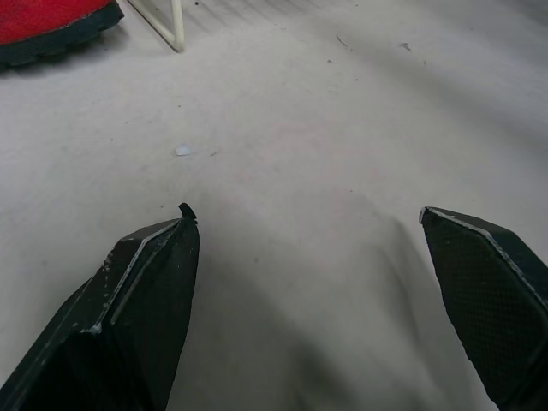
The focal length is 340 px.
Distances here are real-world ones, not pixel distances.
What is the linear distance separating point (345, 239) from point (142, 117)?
92mm

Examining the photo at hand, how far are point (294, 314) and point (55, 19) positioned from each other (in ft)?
0.47

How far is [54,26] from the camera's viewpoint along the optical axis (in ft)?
0.44

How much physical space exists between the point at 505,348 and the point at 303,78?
0.460 ft

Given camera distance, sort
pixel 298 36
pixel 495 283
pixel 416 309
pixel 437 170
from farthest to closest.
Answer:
pixel 298 36 > pixel 437 170 > pixel 416 309 > pixel 495 283

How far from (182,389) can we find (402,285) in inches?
2.72

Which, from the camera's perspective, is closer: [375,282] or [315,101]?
[375,282]

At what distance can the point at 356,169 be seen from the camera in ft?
0.44

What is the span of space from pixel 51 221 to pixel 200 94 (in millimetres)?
79

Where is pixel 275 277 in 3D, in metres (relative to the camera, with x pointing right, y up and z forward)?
(0.000, -0.023, 0.102)

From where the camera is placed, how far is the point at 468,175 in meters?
0.14

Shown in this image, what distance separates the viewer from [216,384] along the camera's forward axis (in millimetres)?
83

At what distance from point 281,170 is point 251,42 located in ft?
0.31

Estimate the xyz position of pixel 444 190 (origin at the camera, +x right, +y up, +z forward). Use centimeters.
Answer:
(6.6, 0.4, 13.2)

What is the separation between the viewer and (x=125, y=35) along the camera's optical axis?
0.17 m

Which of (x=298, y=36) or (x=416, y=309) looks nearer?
(x=416, y=309)

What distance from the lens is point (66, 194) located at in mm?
110

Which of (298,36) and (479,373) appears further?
(298,36)

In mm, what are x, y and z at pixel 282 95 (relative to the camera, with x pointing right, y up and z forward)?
(3, 49, 157)

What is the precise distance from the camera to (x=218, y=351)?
0.286ft

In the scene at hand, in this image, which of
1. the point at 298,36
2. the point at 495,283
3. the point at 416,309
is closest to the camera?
the point at 495,283

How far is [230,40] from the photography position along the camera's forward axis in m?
0.18

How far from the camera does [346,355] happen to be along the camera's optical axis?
9.0 cm
